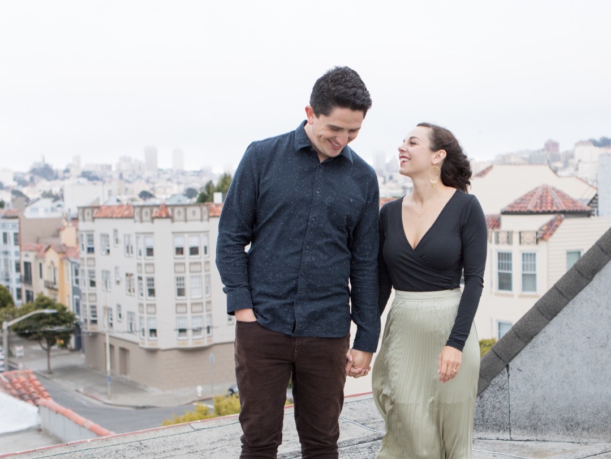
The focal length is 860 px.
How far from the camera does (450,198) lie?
3189 millimetres

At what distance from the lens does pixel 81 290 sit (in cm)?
4838

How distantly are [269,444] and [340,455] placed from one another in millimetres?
1836

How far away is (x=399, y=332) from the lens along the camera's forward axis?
3.19 m

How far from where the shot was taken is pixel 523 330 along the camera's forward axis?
4893 millimetres

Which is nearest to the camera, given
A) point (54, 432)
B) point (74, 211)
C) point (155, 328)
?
point (54, 432)

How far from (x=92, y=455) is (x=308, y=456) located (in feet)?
7.51

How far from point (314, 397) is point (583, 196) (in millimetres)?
41188

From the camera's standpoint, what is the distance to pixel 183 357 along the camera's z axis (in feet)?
137

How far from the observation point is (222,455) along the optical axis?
4949 mm

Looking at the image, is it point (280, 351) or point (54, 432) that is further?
point (54, 432)

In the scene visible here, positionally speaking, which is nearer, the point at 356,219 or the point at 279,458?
the point at 356,219

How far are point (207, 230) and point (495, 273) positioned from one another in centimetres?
1718

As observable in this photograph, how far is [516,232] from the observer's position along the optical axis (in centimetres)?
2899

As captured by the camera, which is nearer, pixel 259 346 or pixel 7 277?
pixel 259 346

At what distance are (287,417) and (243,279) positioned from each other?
3214mm

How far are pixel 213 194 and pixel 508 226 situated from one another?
22.0 m

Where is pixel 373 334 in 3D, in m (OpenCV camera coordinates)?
(0.25, 0.39, 3.18)

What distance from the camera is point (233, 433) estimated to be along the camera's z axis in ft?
18.1

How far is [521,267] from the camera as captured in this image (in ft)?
94.6

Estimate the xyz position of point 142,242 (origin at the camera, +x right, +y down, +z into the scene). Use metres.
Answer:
(-7.78, 0.65, 42.20)

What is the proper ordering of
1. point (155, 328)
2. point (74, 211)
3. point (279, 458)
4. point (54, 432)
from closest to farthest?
point (279, 458)
point (54, 432)
point (155, 328)
point (74, 211)

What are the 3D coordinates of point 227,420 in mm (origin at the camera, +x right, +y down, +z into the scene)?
(-532, 1313, 5902)
